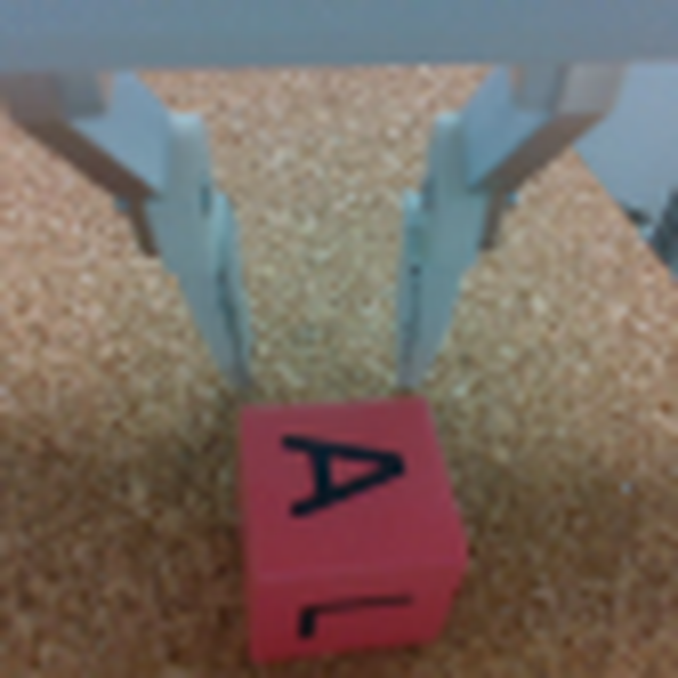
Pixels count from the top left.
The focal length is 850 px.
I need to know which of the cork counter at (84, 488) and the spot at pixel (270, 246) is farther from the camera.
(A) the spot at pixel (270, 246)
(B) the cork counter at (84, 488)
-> (A) the spot at pixel (270, 246)
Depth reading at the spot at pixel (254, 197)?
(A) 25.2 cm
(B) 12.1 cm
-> (A) 25.2 cm
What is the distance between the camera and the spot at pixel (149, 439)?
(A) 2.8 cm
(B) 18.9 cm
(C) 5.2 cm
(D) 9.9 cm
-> (B) 18.9 cm
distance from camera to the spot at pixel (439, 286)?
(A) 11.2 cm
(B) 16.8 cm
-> (B) 16.8 cm
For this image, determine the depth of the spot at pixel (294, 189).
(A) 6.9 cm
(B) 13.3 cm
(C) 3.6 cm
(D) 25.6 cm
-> (D) 25.6 cm
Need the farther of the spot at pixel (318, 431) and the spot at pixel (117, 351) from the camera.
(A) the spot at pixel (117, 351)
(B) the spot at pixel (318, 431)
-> (A) the spot at pixel (117, 351)
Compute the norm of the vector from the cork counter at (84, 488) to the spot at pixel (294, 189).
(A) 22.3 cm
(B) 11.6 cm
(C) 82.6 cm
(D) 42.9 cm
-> (B) 11.6 cm
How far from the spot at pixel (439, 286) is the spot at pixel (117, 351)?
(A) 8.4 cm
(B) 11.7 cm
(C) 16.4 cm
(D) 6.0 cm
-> (A) 8.4 cm
